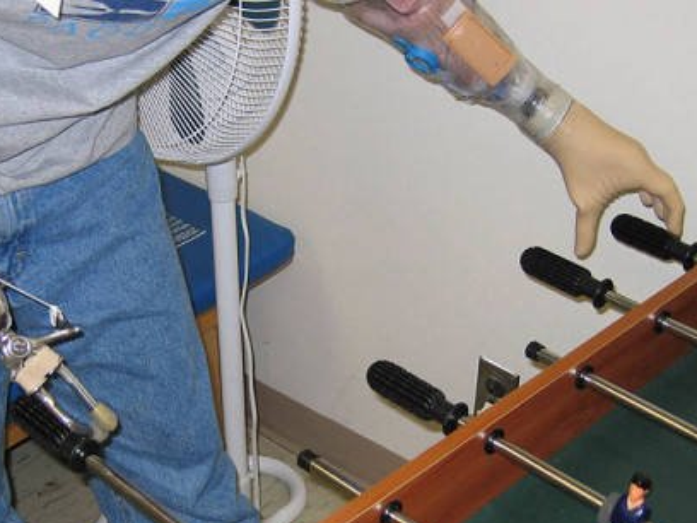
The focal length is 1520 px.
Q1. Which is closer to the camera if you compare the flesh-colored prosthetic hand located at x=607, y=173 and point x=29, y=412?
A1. point x=29, y=412

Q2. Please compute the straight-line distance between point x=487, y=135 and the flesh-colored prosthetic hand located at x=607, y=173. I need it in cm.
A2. 35

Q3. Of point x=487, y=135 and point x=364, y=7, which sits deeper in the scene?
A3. point x=487, y=135

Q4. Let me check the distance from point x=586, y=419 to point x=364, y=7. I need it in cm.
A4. 48

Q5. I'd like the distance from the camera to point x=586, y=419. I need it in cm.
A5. 150

